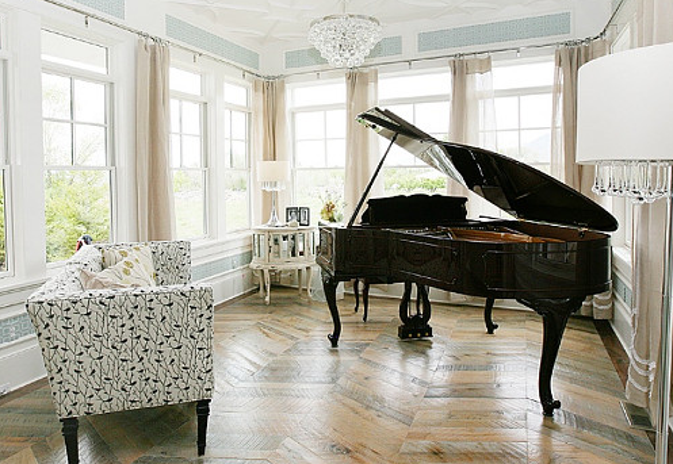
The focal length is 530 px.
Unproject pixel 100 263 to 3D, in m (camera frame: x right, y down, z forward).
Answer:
(-1.56, 0.21, 3.47)

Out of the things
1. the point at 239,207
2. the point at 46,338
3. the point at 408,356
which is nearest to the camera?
the point at 46,338

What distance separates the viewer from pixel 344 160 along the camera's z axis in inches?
246

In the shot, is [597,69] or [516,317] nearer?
[597,69]

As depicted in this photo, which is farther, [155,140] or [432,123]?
[432,123]

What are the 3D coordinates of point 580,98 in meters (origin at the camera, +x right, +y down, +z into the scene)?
(0.75, -0.42, 1.68)

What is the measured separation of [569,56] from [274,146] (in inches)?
131

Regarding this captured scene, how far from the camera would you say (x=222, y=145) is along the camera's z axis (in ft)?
18.9

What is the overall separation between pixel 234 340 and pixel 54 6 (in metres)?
2.84

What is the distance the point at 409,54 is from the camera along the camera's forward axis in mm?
5747

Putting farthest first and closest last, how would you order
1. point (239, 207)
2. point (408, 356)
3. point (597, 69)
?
point (239, 207)
point (408, 356)
point (597, 69)

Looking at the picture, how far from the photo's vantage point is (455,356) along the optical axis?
13.1 ft

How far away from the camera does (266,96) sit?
252 inches

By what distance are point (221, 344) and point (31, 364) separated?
4.44 feet

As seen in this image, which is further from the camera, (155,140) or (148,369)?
(155,140)

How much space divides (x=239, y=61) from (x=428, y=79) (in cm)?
214

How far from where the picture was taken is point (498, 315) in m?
5.21

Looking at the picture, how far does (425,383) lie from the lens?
3470mm

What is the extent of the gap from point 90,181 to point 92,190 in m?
0.07

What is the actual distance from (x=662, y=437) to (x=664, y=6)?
2.14 m

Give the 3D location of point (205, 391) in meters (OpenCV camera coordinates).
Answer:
(-0.64, 0.77, 2.58)

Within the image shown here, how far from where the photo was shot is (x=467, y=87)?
542cm

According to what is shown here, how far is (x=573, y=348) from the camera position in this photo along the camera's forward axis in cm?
422
